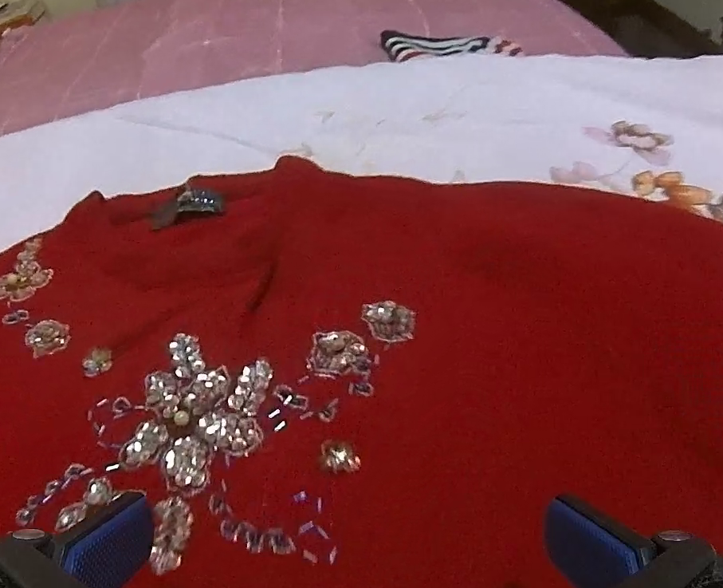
Prompt: The red sweater @ (431, 362) — depth in millimeters?
Response: 227

Prompt: Looking at this photo, what's the depth of pixel (603, 392) in millimeters?
Response: 213

Prompt: How far back from the lens is pixel (229, 340) in millimeters?
Response: 242

